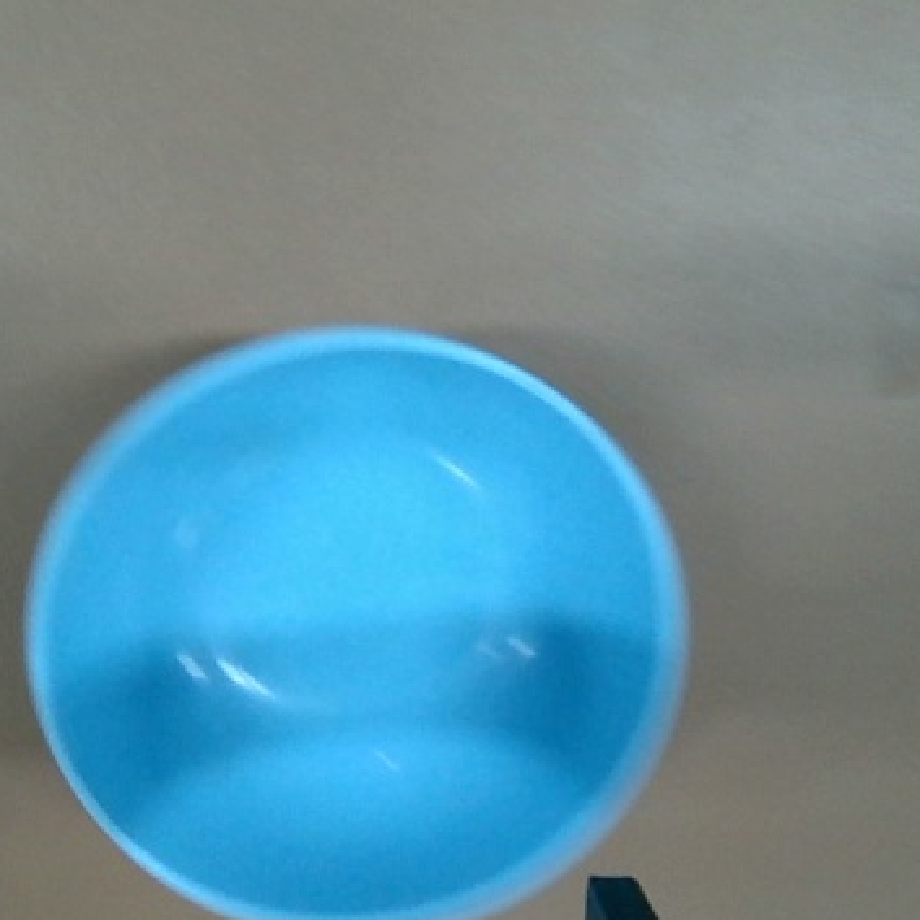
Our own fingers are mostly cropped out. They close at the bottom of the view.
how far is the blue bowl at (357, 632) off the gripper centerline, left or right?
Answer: Right 10 mm.
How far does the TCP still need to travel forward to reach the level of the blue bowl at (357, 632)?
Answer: 103 mm.
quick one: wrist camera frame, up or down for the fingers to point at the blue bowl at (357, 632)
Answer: Up.
